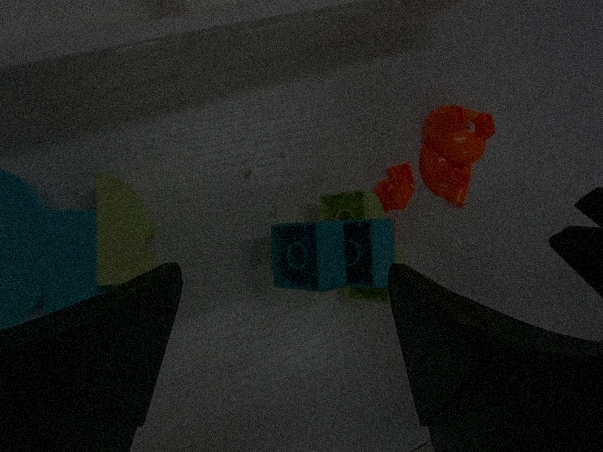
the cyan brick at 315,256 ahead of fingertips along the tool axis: 0.7in
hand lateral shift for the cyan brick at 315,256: right: 0.4in
